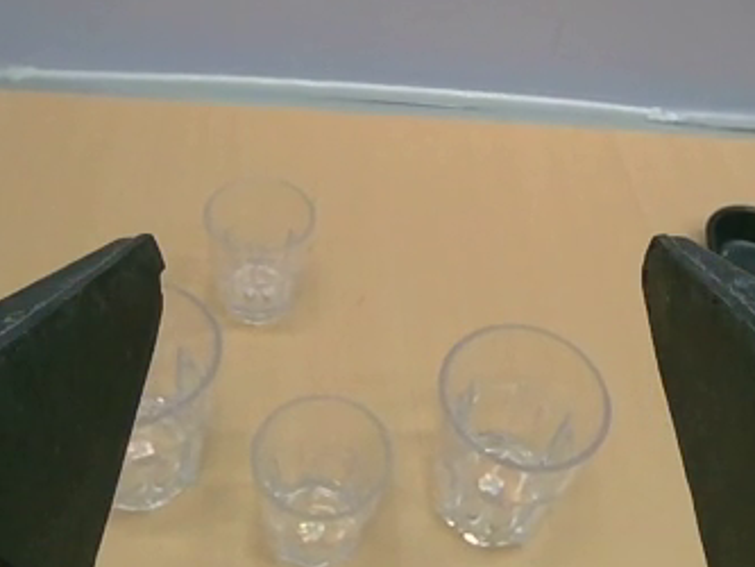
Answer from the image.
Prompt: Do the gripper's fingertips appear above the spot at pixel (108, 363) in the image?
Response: Yes.

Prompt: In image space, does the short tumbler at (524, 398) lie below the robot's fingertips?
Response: Yes.

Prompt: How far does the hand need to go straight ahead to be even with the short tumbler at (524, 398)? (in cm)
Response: Still 11.7 centimetres.

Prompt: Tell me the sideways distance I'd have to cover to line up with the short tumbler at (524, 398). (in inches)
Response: Looks like 2.1 inches to the right.

